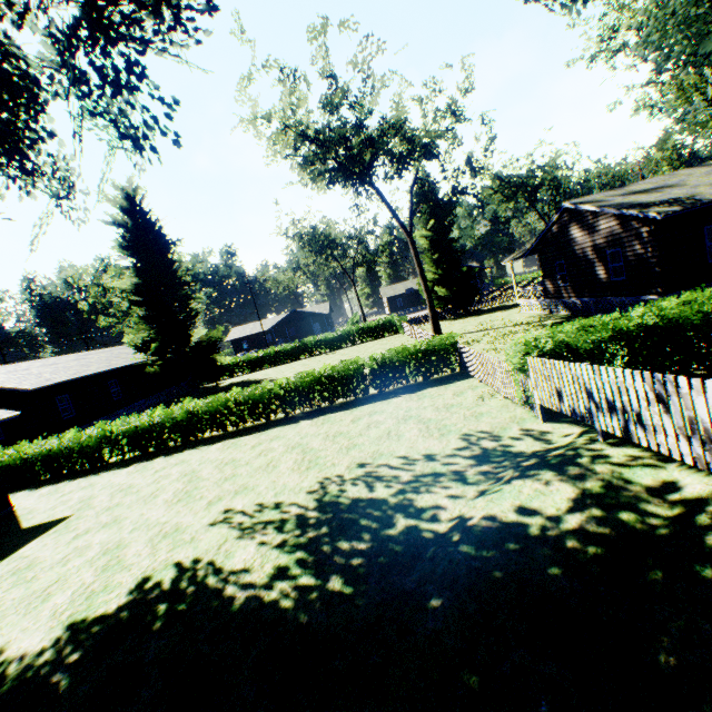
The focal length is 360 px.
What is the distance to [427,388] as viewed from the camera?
1523cm

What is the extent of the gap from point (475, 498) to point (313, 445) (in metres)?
6.58

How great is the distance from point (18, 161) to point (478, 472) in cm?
1627

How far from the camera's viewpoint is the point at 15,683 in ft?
17.8

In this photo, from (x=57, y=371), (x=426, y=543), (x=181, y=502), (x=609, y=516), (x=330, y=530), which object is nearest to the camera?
(x=609, y=516)

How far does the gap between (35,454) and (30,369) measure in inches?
479

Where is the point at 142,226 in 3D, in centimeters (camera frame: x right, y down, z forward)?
(-1861, -1132, 3109)

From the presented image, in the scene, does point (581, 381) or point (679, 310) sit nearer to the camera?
point (581, 381)

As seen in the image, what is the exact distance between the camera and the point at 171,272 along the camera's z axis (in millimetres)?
32656

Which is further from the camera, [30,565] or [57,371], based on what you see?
[57,371]

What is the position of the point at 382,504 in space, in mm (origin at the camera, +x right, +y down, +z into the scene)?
(553, 3140, 7527)

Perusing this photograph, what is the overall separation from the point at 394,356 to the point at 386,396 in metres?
1.83

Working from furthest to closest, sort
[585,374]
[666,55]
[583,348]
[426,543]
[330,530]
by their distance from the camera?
1. [666,55]
2. [583,348]
3. [330,530]
4. [585,374]
5. [426,543]

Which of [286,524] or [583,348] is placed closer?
[286,524]

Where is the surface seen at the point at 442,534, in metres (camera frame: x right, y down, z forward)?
(1.46, 3.01, 6.01)

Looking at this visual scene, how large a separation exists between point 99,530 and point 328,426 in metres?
7.53

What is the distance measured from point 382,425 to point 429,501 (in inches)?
203

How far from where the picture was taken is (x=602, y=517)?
4.87 m

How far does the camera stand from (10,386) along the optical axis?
21.2 metres

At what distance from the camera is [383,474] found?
28.9 ft

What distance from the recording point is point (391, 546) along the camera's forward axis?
6.17 m

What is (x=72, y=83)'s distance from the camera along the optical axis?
755cm

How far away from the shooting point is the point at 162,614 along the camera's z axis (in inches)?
237
